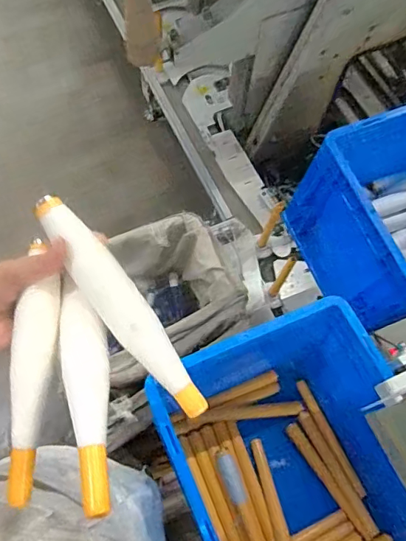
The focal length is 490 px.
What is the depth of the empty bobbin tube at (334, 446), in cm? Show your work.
Endpoints: (298, 381), (363, 497)
Real size ≈ 22.5 cm
Apparent size = √((363 − 298)² + (497 − 381)²) = 133 px
Depth = focal length × real size / apparent size = 490 × 22.5 / 133 = 82.9 cm
